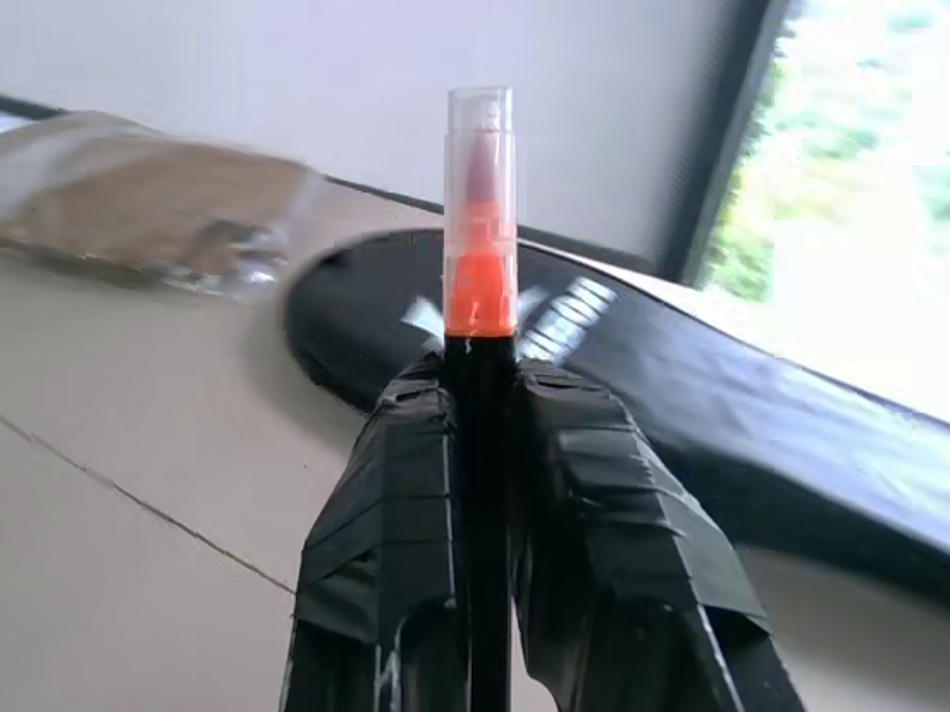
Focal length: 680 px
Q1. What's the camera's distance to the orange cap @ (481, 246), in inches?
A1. approx. 3.7 inches

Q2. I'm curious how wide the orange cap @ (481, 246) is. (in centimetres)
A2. approx. 1.0 centimetres

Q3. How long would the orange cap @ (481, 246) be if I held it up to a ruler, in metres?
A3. approx. 0.036 metres

